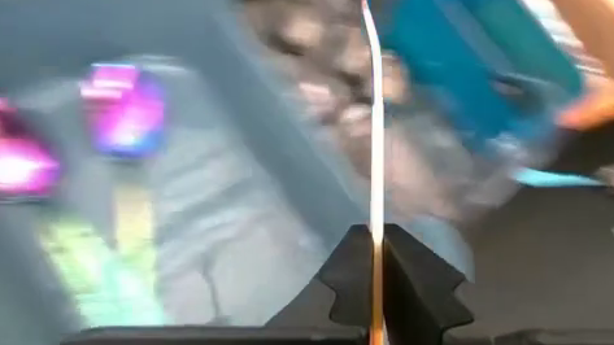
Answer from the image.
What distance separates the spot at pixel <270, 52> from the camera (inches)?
About 14.1 in.
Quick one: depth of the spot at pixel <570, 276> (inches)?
About 14.4 in from the camera.
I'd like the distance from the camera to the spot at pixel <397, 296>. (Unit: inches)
I'd estimate 3.2 in.
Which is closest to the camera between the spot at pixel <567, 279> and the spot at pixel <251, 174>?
Going with the spot at pixel <251, 174>.
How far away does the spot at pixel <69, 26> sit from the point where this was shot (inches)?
The depth is 10.4 in.
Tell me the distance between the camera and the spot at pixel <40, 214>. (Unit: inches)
Looks like 10.3 in.
